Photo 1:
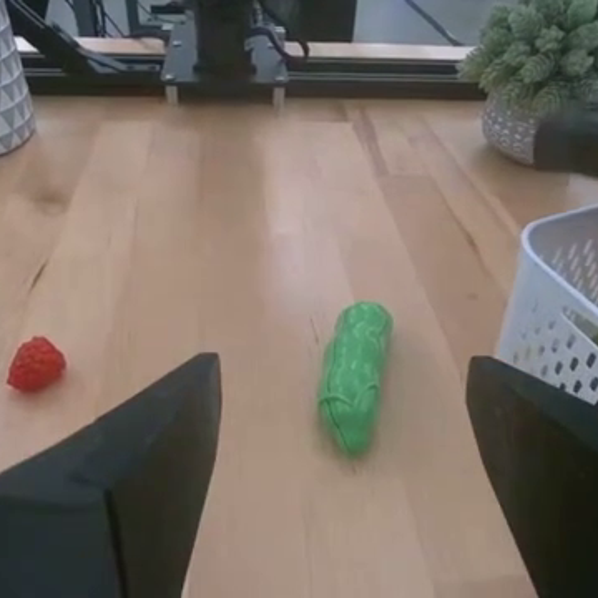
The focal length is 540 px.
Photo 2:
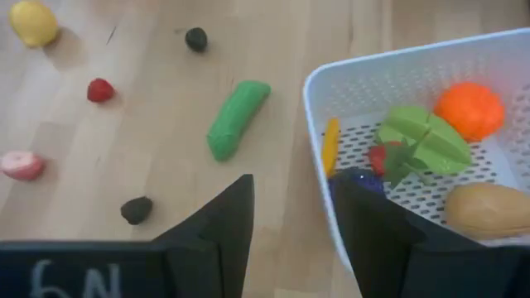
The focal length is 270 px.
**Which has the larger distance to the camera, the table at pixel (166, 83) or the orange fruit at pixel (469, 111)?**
The table

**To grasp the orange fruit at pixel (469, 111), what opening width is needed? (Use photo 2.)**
Approximately 5.1 cm

